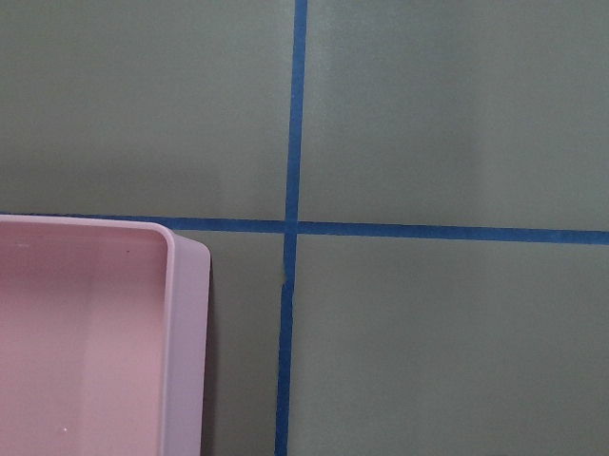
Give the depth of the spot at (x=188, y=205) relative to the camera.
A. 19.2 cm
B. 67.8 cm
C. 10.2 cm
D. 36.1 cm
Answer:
D.
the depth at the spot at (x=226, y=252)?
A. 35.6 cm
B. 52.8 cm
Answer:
A.
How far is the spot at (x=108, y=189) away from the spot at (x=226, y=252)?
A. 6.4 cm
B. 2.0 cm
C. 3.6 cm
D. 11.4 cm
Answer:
D.
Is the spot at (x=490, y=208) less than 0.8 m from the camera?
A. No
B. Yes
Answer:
B.
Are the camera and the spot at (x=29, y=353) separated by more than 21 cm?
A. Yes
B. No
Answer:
A.
